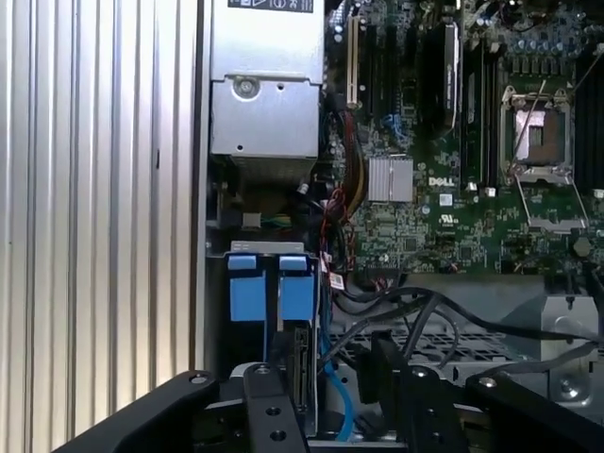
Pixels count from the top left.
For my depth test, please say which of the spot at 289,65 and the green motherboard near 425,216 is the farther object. The green motherboard near 425,216.
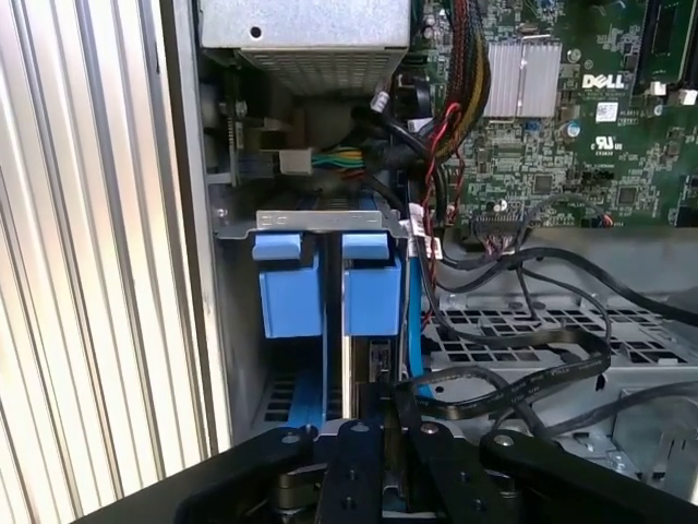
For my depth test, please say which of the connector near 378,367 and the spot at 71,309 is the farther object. The spot at 71,309.
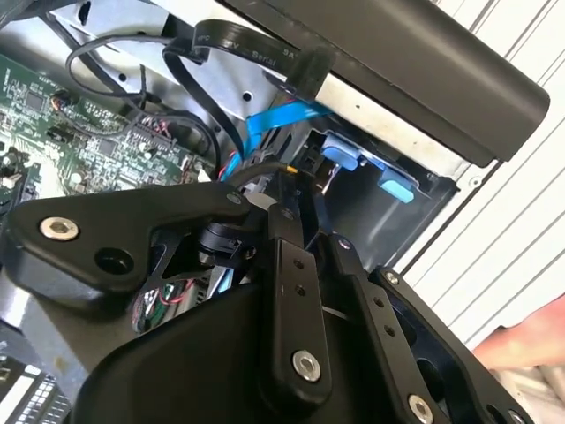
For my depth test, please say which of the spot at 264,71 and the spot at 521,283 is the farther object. The spot at 521,283.
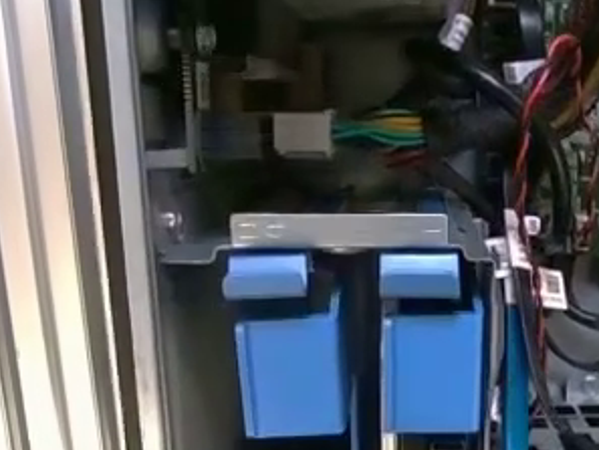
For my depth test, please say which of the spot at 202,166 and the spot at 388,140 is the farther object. The spot at 388,140.
